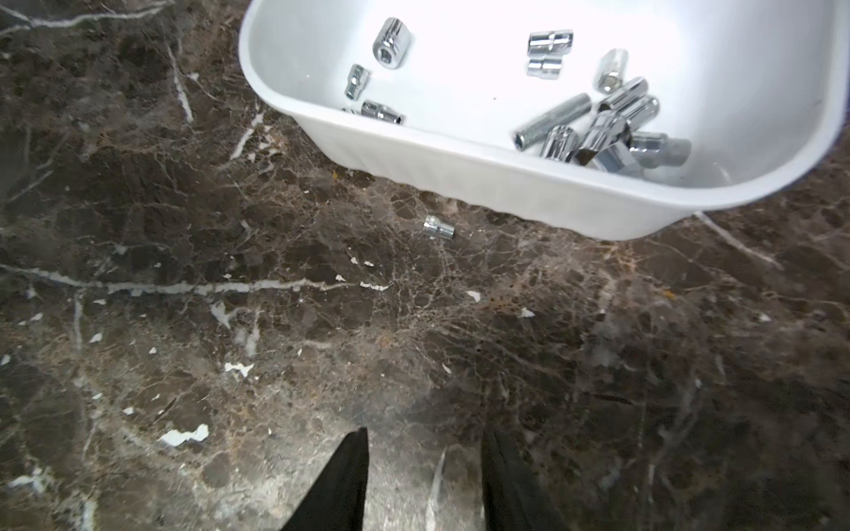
line length the thin socket at column 573, row 107 to the short socket at column 394, row 39 (m): 0.125
the short socket at column 394, row 39 physical width (m): 0.021
the thin socket at column 573, row 107 z distance from camera (m): 0.173
more remote of the short socket at column 394, row 39 and the long chrome socket at column 562, row 139: short socket
